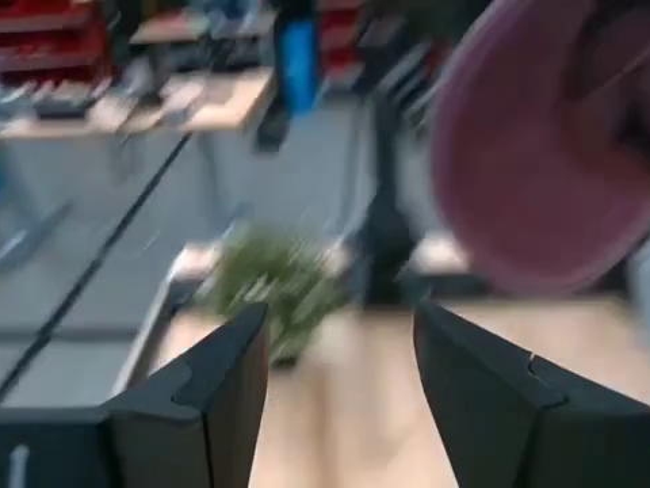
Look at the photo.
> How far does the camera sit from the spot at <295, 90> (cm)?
Approximately 399.3 cm.
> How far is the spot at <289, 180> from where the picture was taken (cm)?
The spot at <289, 180> sits about 315.3 cm away.
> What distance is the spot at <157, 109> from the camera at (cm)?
The depth is 194.2 cm.
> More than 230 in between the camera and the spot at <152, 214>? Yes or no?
no
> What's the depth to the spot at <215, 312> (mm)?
Depth: 528 mm.
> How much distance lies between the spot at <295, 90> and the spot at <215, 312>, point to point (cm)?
Close to 377.1 cm.
